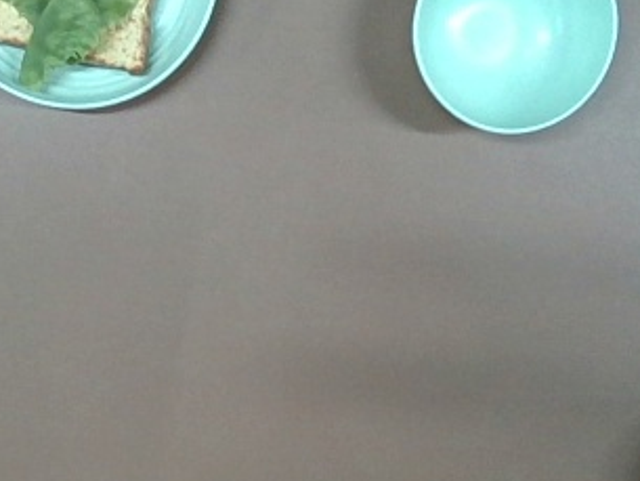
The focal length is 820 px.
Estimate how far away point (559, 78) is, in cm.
55.9
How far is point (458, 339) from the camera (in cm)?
62.0
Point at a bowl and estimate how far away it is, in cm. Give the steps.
Pixel: (517, 3)
Edges: (414, 27), (617, 27)
Apparent span = 617 − 414 = 203 px
Real span ≈ 13.3 cm
Distance = focal length × real span ÷ apparent span = 820 × 13.3 ÷ 203 = 53.7 cm
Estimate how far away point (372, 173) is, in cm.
59.8
